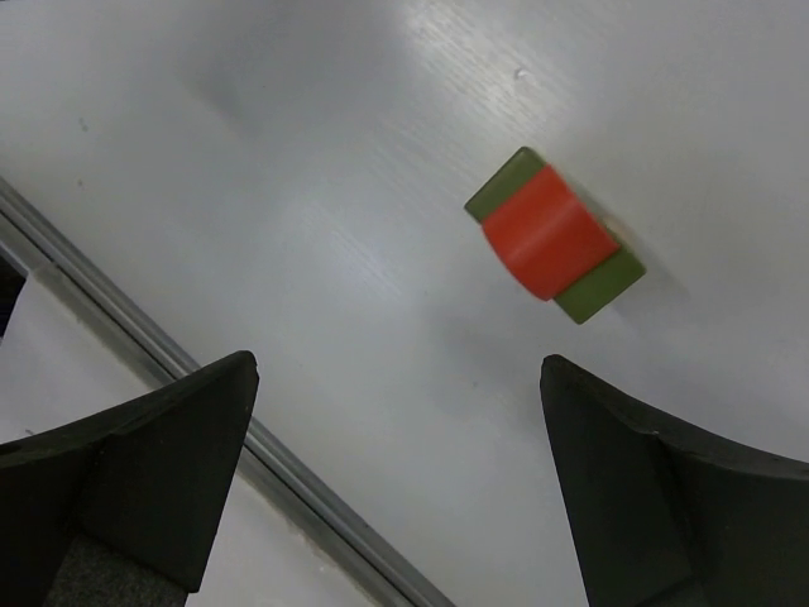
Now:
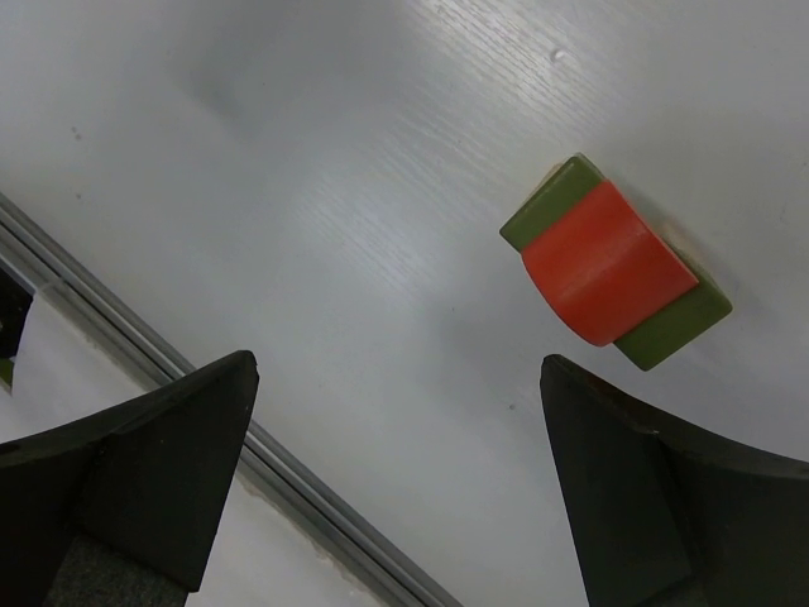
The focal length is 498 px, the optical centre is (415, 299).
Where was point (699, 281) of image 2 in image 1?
[619, 248]
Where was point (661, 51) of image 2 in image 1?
[604, 74]
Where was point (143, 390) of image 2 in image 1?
[133, 375]
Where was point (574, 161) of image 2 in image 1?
[524, 150]
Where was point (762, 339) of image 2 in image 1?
[688, 320]
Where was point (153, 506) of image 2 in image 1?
on the gripper
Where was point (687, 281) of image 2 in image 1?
[609, 247]
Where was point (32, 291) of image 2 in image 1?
[25, 273]
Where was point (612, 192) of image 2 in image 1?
[552, 175]
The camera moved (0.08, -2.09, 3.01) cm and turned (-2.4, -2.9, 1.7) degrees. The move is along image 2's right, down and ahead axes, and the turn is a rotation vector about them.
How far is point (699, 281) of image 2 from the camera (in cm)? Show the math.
In image 1: (619, 248)
Lens distortion: small
With the camera's turn undone = (619, 248) rotated by (2.4, 2.9, -1.7) degrees = (648, 219)
Disparity in y = 219 − 281 = -62 px
Pixels from centre = 219 − 299 = -80 px
Depth = (focal length × move down − pixels from centre × move ahead) ÷ disparity = (498 × (-2.09) − (-80) × 3.01) ÷ (-62) = (-1040.82 − (-240.8)) ÷ (-62) = -800.02 ÷ (-62) = 12.9 cm
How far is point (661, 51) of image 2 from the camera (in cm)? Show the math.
In image 1: (604, 74)
Lens distortion: small
With the camera's turn undone = (604, 74) rotated by (2.4, 2.9, -1.7) degrees = (630, 37)
Disparity in x = 630 − 661 = -31 px
Pixels from centre = 630 − 415 = 215 px
Depth = (focal length × move right − pixels from centre × move ahead) ÷ disparity = (498 × 0.08 − 215 × 3.01) ÷ (-31) = (39.84 − 647.15) ÷ (-31) = -607.31 ÷ (-31) = 19.6 cm
